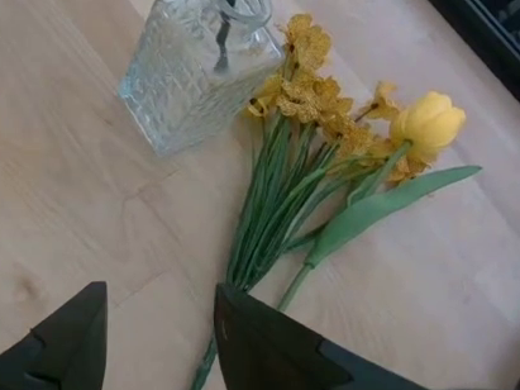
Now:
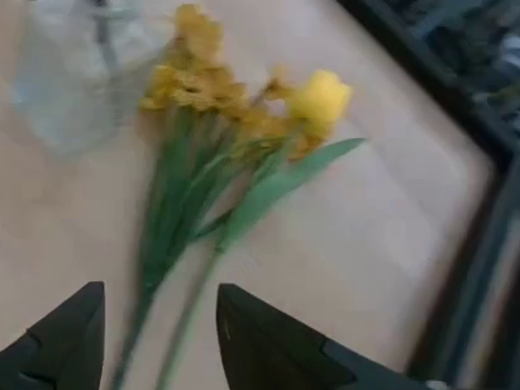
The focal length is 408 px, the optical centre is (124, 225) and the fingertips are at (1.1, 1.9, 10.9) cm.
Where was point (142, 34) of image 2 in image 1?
[263, 42]
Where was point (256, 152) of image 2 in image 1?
[354, 170]
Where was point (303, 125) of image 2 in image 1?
[406, 148]
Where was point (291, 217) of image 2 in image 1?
[386, 241]
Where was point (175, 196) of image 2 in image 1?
[269, 205]
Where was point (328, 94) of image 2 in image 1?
[439, 118]
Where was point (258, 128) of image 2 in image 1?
[360, 146]
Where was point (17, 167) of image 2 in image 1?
[117, 161]
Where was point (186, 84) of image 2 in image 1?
[291, 94]
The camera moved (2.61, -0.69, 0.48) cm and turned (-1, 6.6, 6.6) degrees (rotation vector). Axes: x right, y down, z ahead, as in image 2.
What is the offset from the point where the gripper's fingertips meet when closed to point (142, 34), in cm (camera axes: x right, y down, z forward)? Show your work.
Same point in image 1: (263, 42)
Lens distortion: small
Without the rotation = (263, 42) rotated by (1, -6.6, -6.6) degrees = (192, 27)
Disparity in x = 192 − 142 = 50 px
Pixels from centre = 192 − 124 = 68 px
Depth = (focal length × move right − pixels from centre × move ahead) / disparity = (408 × 2.61 − 68 × 0.48) / 50 = (1064.88 − 32.64) / 50 = 1032.24 / 50 = 20.6 cm
Right of the camera = (x − centre x) × depth / focal length = (142 − 124) × 20.6 / 408 = 0.9 cm
Down from the camera = (y − centre y) × depth / focal length = (34 − 225) × 20.6 / 408 = -9.6 cm
From the fingertips = (right, down, depth) − fingertips = (0.9, -9.6, 20.6) − (1.1, 1.9, 10.9) = (-0.2, -11.5, 9.7) cm
Between the fingers? no
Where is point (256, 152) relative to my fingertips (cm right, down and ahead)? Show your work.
Same point in image 1: (354, 170)
Lens distortion: small
Without the rotation = (354, 170) rotated by (1, -6.6, -6.6) degrees = (289, 144)
Disparity in x = 289 − 256 = 33 px
Pixels from centre = 289 − 124 = 165 px
Depth = (focal length × move right − pixels from centre × move ahead) / disparity = (408 × 2.61 − 165 × 0.48) / 33 = (1064.88 − 79.2) / 33 = 985.68 / 33 = 29.9 cm
Right of the camera = (x − centre x) × depth / focal length = (256 − 124) × 29.9 / 408 = 9.7 cm
Down from the camera = (y − centre y) × depth / focal length = (152 − 225) × 29.9 / 408 = -5.3 cm
From the fingertips = (right, down, depth) − fingertips = (9.7, -5.3, 29.9) − (1.1, 1.9, 10.9) = (8.6, -7.2, 19.0) cm
Between the fingers? no
